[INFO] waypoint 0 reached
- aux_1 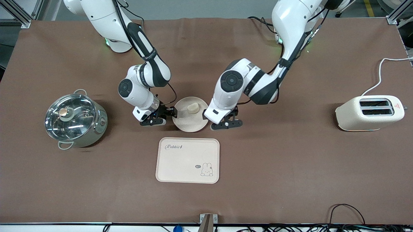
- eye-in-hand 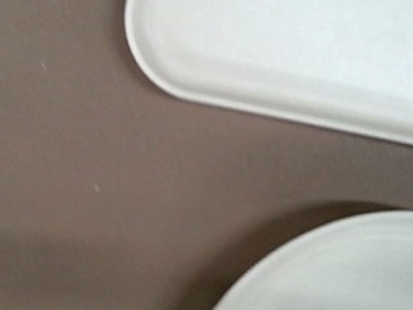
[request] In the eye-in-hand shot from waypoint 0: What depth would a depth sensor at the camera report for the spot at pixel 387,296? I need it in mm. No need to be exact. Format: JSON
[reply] {"estimate_mm": 301}
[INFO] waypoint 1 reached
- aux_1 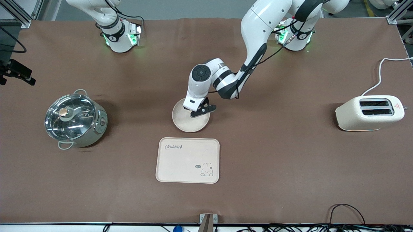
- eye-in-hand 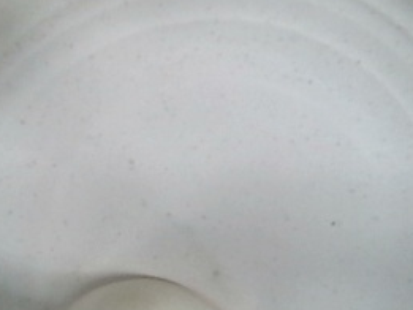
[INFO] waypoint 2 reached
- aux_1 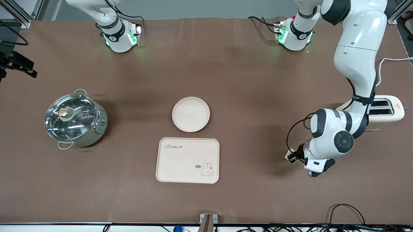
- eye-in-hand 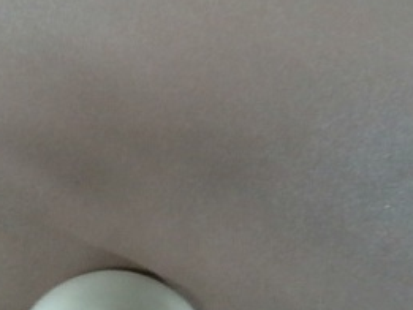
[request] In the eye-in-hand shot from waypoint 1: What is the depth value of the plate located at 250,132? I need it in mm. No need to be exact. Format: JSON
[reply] {"estimate_mm": 167}
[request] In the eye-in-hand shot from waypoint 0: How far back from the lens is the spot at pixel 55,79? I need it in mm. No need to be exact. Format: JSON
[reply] {"estimate_mm": 268}
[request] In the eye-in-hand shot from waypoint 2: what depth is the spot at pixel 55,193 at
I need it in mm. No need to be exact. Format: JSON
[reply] {"estimate_mm": 175}
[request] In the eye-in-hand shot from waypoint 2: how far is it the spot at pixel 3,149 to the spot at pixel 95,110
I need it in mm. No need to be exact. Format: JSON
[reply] {"estimate_mm": 28}
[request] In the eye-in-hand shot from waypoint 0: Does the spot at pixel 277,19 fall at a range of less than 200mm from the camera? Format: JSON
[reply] {"estimate": false}
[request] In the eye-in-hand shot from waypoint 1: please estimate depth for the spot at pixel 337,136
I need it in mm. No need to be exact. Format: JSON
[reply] {"estimate_mm": 171}
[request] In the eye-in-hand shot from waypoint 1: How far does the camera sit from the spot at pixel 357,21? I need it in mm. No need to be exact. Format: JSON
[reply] {"estimate_mm": 162}
